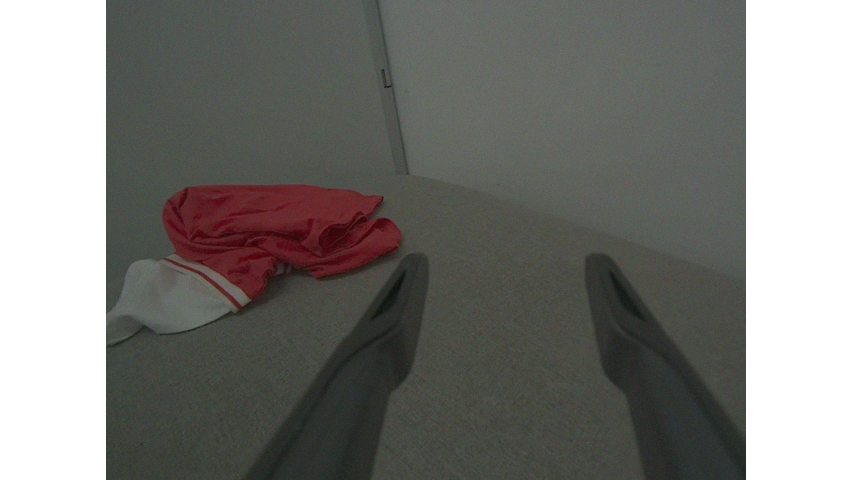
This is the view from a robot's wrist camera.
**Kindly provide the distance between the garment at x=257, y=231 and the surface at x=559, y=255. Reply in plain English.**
Straight-line distance, the garment at x=257, y=231 to the surface at x=559, y=255: 28.7 centimetres.

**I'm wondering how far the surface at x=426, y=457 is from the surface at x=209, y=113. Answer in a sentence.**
A straight line from the surface at x=209, y=113 to the surface at x=426, y=457 would be 64.0 centimetres long.

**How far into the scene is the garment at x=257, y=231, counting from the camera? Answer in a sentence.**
The garment at x=257, y=231 lies at roughly 40.5 centimetres from the camera.

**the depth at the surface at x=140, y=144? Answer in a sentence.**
The surface at x=140, y=144 is at a depth of 63.5 centimetres.

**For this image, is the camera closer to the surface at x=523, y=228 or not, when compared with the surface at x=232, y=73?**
Yes

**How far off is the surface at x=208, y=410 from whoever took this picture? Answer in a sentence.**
The picture puts the surface at x=208, y=410 at a depth of 28.9 centimetres.

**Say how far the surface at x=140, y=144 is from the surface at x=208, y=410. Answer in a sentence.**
The distance separating the surface at x=140, y=144 and the surface at x=208, y=410 is roughly 49.7 centimetres.

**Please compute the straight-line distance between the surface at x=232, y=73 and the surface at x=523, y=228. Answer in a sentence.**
The vector from the surface at x=232, y=73 to the surface at x=523, y=228 has a length of 52.7 centimetres.

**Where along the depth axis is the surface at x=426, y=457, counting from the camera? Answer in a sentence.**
The scene depth at the surface at x=426, y=457 is 22.6 centimetres.

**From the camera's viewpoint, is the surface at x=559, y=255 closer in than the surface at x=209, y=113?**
Yes

